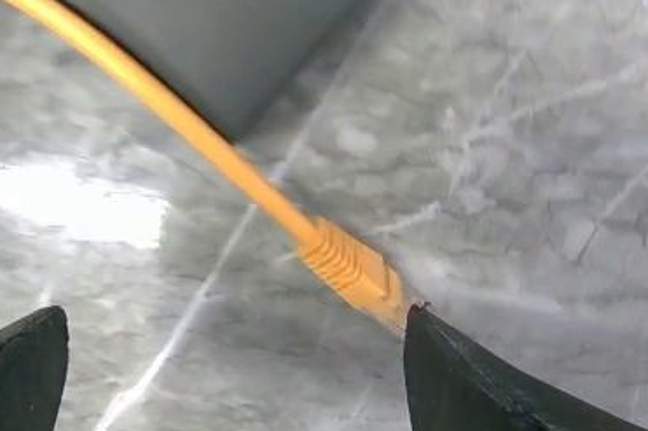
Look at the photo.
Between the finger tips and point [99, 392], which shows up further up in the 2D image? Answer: The finger tips are further up in the 2D image.
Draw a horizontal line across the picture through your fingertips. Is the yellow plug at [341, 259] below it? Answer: No.
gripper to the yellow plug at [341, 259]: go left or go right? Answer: Right for the yellow plug at [341, 259].
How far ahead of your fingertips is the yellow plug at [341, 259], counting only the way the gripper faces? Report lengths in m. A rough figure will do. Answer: Around 0.02 m to go.
